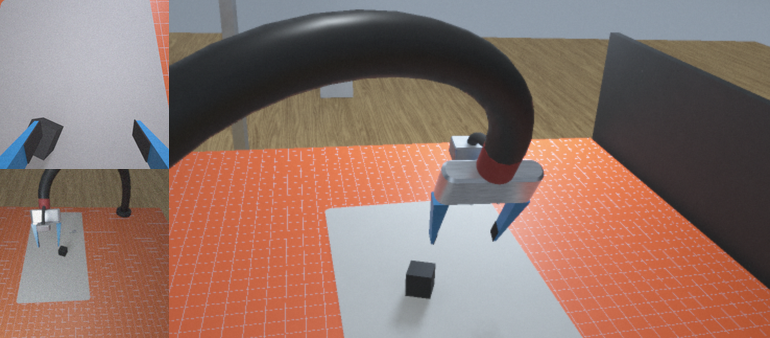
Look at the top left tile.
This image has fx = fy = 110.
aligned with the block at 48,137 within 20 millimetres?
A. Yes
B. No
B. No
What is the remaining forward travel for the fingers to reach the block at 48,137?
0.8 inches
